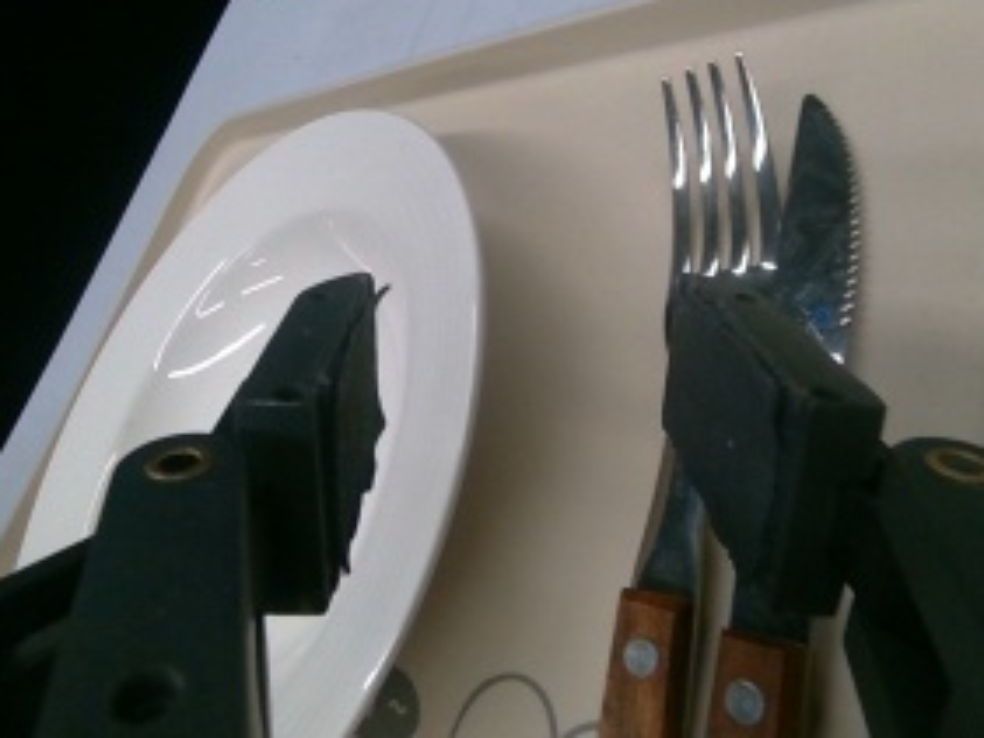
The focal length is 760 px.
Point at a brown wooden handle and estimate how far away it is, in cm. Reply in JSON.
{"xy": [653, 687], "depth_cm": 11.9}
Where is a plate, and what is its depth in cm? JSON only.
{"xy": [344, 204], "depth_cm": 21.6}
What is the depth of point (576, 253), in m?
0.18
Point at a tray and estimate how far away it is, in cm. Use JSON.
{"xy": [947, 26], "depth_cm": 14.0}
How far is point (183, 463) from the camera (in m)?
0.07
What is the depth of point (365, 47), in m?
0.33
